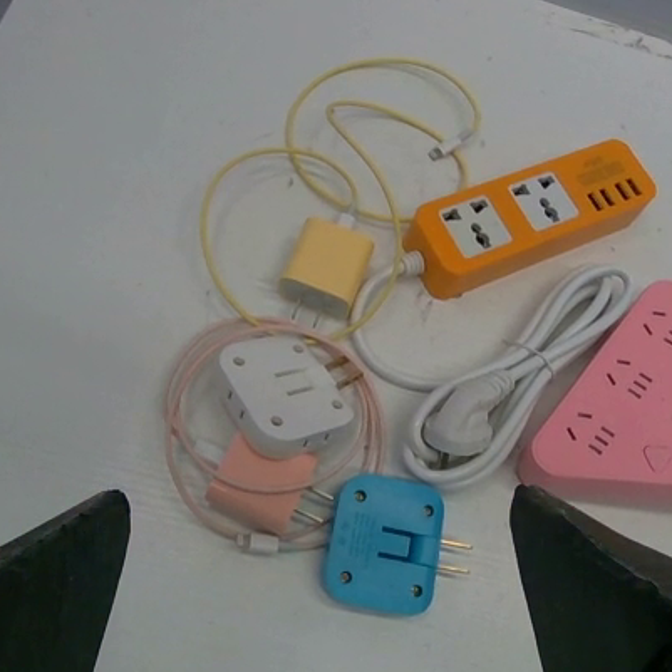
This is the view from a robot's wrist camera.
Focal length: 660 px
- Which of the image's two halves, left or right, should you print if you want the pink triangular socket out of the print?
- left
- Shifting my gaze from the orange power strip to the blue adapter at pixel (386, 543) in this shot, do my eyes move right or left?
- left
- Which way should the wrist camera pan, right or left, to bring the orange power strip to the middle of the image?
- right
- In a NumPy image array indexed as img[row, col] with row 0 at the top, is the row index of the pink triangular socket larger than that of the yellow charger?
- yes
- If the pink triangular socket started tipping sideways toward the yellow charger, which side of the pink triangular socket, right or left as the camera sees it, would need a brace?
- left
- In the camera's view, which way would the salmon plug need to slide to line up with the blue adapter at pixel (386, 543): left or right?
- right
